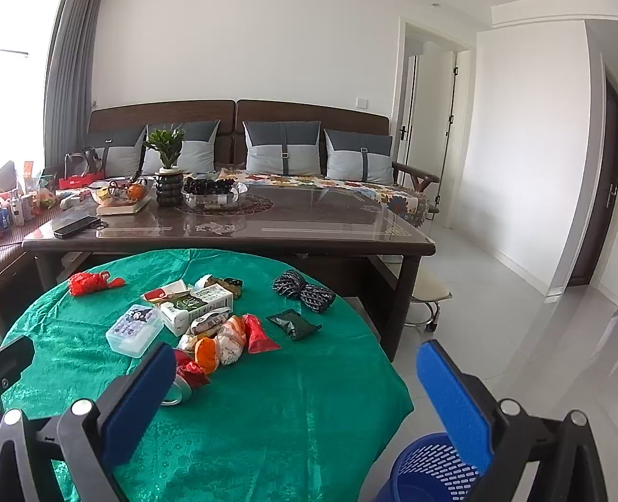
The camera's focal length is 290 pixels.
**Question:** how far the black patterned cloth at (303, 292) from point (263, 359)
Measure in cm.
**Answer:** About 16.4 cm apart.

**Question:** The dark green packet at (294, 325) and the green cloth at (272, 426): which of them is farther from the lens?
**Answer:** The dark green packet lies farther out.

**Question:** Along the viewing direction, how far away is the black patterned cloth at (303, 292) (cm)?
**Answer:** I'd estimate 53.1 cm.

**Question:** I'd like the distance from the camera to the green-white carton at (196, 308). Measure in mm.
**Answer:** I'd estimate 427 mm.

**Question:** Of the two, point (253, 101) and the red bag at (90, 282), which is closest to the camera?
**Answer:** It looks like the red bag at (90, 282) is nearer.

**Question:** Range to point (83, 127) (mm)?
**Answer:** 1784 mm.

